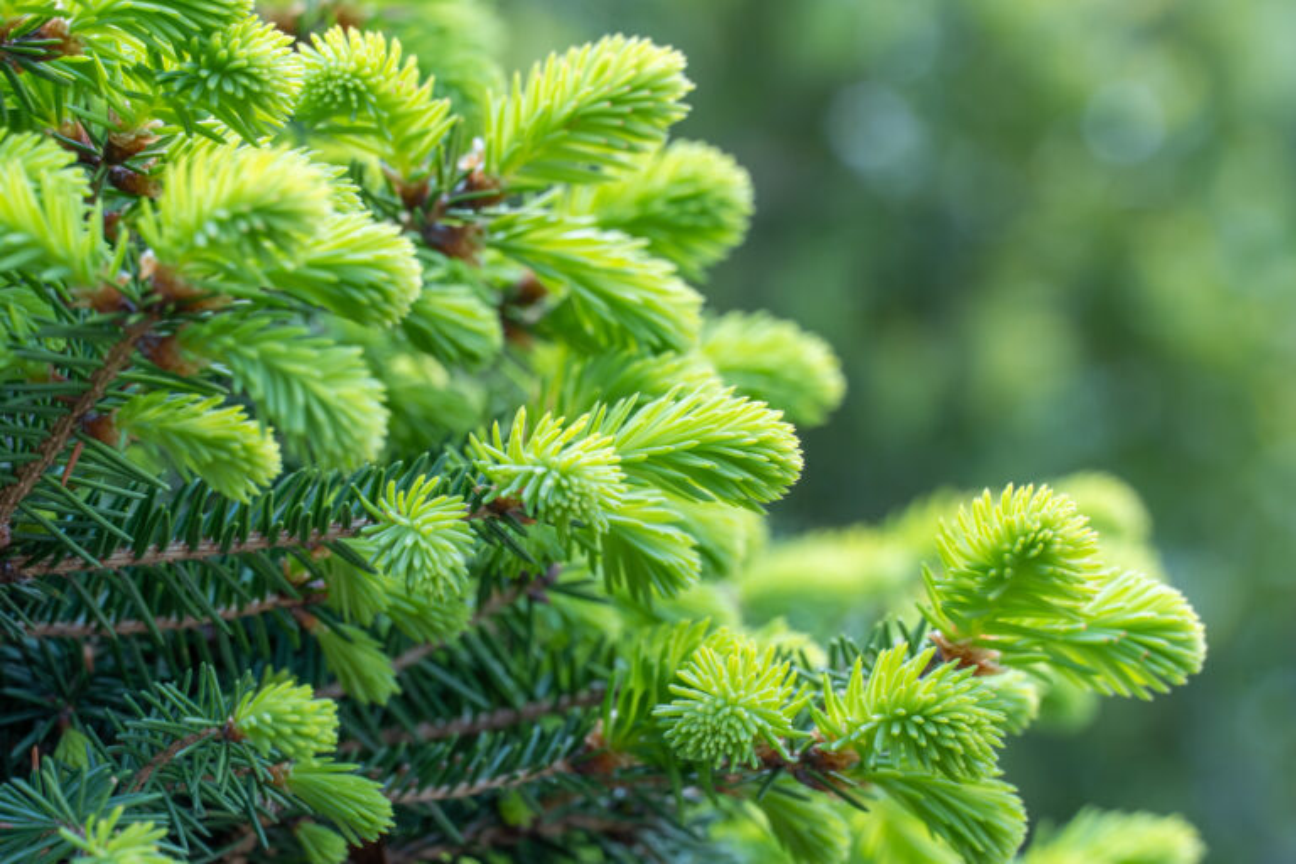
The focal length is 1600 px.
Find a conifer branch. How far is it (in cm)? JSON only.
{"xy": [172, 621], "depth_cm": 24.8}
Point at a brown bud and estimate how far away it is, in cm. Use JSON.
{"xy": [967, 655], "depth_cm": 24.3}
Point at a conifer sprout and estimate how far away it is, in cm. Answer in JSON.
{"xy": [603, 280], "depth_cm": 26.4}
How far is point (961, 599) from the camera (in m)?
0.238
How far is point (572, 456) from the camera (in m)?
0.217
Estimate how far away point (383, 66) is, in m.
0.240
